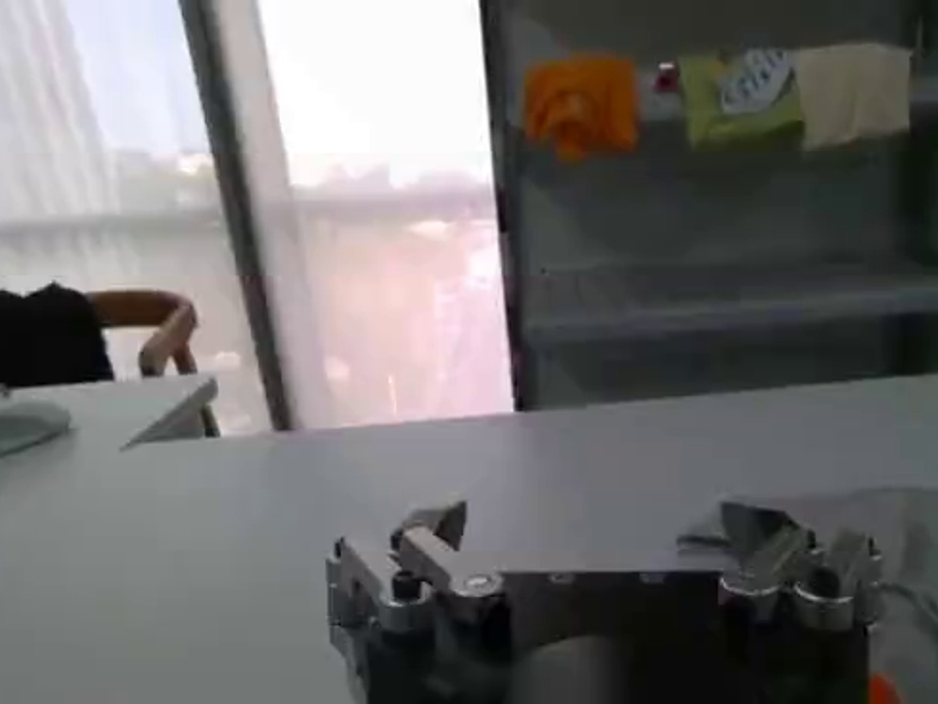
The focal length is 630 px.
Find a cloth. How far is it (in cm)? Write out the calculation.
Location: (850, 77)
Endpoints: (850, 45), (862, 138)
Apparent size = √((862 − 850)² + (138 − 45)²) = 94 px
Actual size ≈ 15.0 cm
Depth = focal length × actual size / apparent size = 630 × 15.0 / 94 = 100.5 cm
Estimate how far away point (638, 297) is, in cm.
124.0
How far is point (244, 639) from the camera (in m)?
0.328
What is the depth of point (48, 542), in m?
0.431
